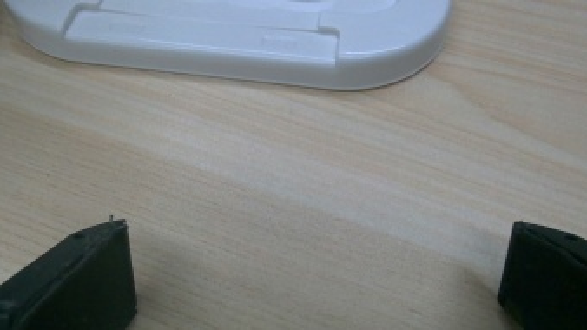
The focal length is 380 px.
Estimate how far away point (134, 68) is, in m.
0.14
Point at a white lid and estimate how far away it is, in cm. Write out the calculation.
Location: (325, 44)
Edges: (33, 45), (440, 45)
Span in pixels = 440 − 33 = 407 px
True span ≈ 14.5 cm
Depth = focal length × true span / span in pixels = 380 × 14.5 / 407 = 13.5 cm
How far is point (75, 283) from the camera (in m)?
0.06
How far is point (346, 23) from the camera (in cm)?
12.8
